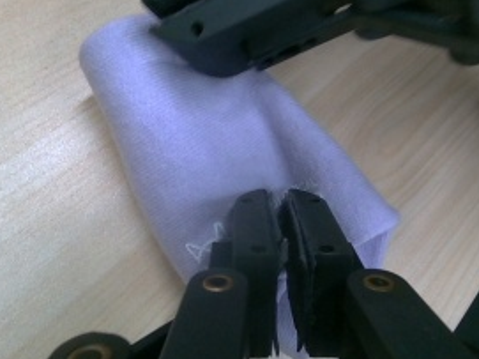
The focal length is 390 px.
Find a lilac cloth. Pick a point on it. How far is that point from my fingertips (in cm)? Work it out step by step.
Where the fingertips would meet: at (273, 223), depth ≈ 11.4 cm
Lilac cloth: at (218, 138), depth ≈ 9.2 cm
Forward = object depth - fingertip depth = 9.2 - 11.4 = -2.2 cm
Right of the fingertips ≈ -1.5 cm
Down from the fingertips ≈ -2.2 cm
Total distance = √(forward² + right² + down²) = √((-2.2)² + (-1.5)² + (-2.2)²) = 3.5 cm
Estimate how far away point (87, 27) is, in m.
0.117
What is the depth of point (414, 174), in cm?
15.9
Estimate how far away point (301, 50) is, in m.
0.091
